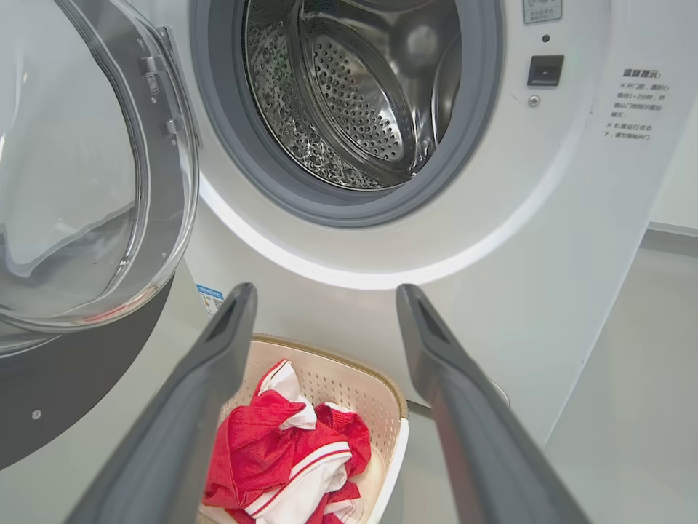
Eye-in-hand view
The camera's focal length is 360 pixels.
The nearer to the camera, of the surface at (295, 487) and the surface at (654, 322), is the surface at (295, 487).
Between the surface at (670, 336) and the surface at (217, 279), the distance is 78 cm.
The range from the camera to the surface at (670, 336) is 65 cm.
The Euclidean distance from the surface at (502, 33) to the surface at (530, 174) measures 11 cm.
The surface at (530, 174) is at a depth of 31 cm.
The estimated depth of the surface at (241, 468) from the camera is 36 cm.
